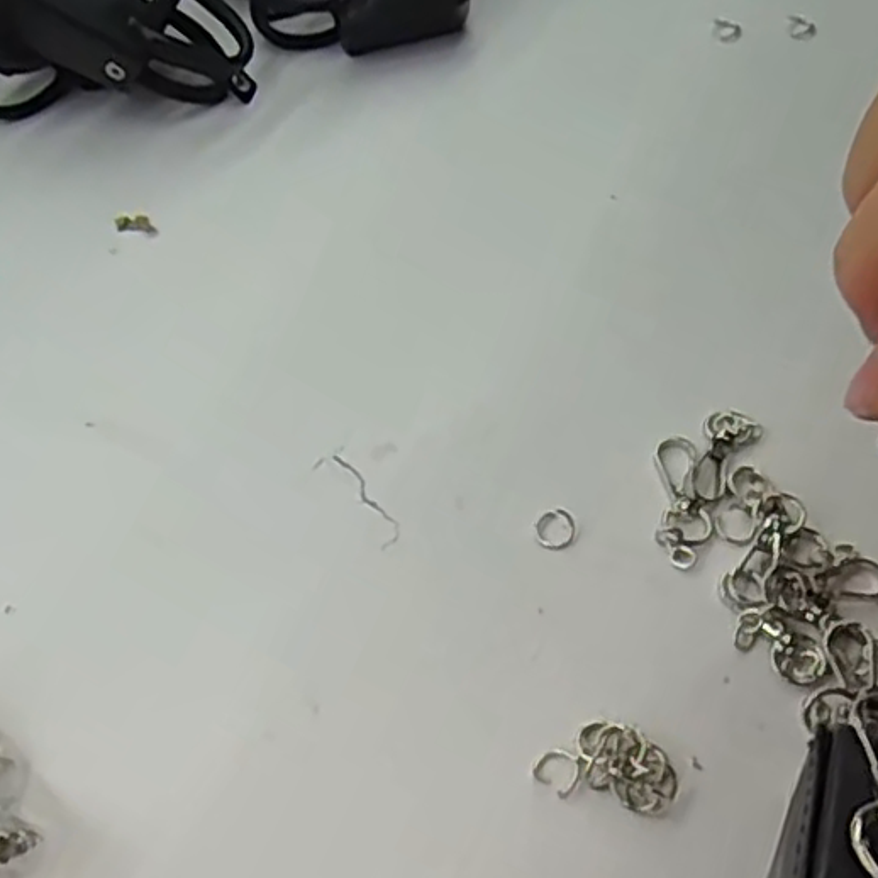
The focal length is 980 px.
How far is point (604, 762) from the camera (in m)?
0.268
